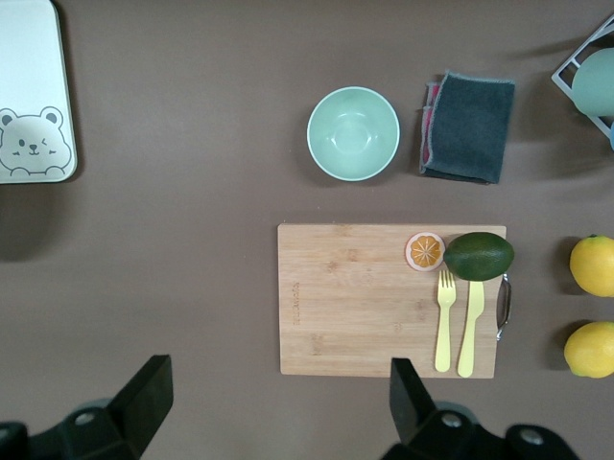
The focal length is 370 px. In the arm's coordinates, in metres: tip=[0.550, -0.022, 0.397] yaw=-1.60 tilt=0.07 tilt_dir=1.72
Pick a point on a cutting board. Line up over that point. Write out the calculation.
Cutting board: pixel (357, 309)
Where the gripper would land: (317, 237)
Offset right in the image ≈ 0.058 m
Offset up in the image ≈ -0.110 m
Image right, in the arm's axes = (cos(yaw), sin(yaw)) = (cos(-1.60), sin(-1.60)) = (-0.029, -1.000)
Image up, in the arm's axes = (-sin(yaw), cos(yaw)) = (1.000, -0.029)
Move = offset right × image right + offset up × image up = 0.058 × (-0.029, -1.000) + (-0.110) × (1.000, -0.029) = (-0.112, -0.055) m
Target = tip + move = (0.550, -0.022) + (-0.112, -0.055) = (0.438, -0.077) m
Distance to move = √((-0.112)² + (-0.055)²) = 0.125 m
Lined up before moving (within 0.02 m)? 0.125 ≥ 0.02, so no
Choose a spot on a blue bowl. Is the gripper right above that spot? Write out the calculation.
Blue bowl: pixel (352, 128)
Where the gripper would land: (317, 237)
Offset right in the image ≈ 0.051 m
Offset up in the image ≈ 0.157 m
Image right, in the arm's axes = (cos(yaw), sin(yaw)) = (cos(-1.60), sin(-1.60)) = (-0.029, -1.000)
Image up, in the arm's axes = (-sin(yaw), cos(yaw)) = (1.000, -0.029)
Move = offset right × image right + offset up × image up = 0.051 × (-0.029, -1.000) + 0.157 × (1.000, -0.029) = (0.156, -0.056) m
Target = tip + move = (0.550, -0.022) + (0.156, -0.056) = (0.706, -0.078) m
Distance to move = √(0.156² + (-0.056)²) = 0.166 m
Lined up (within 0.02 m)? 0.166 ≥ 0.02, so no
